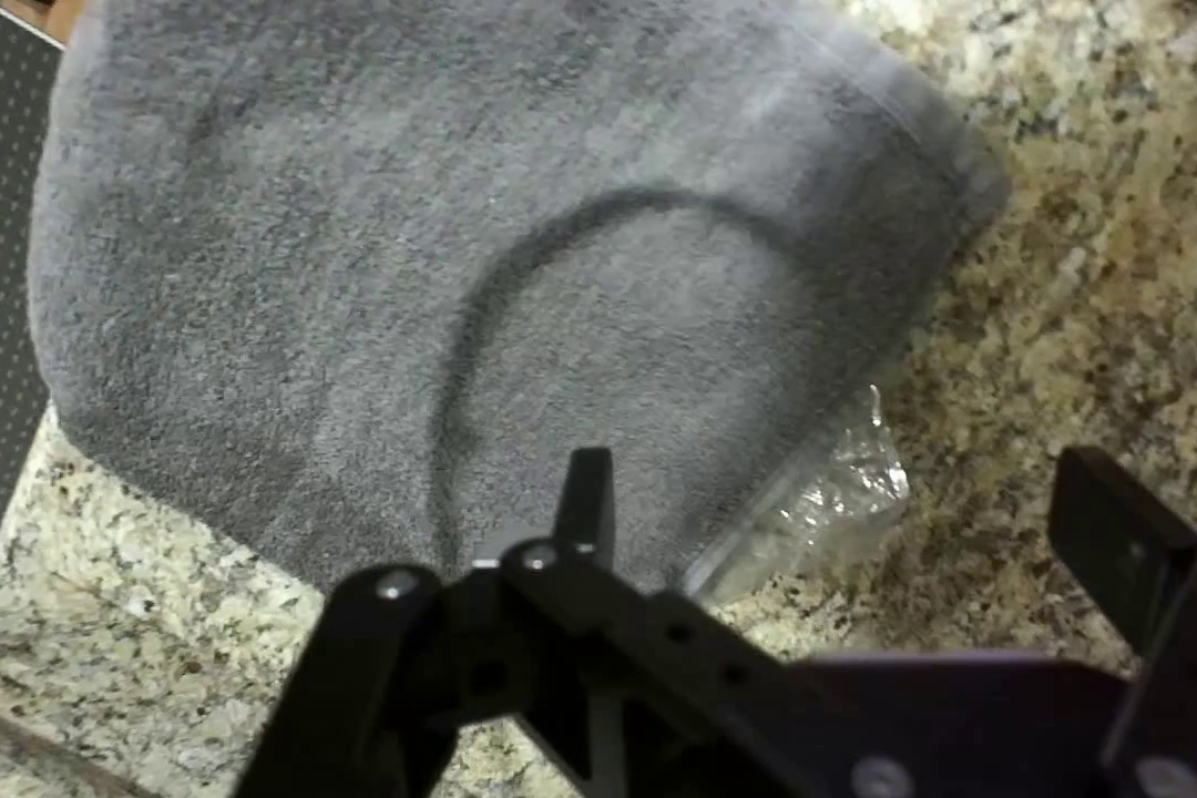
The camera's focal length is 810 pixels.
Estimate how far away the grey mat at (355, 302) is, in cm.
31.3
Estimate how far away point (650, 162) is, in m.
0.290
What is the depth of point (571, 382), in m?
0.316
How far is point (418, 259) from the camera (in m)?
0.300
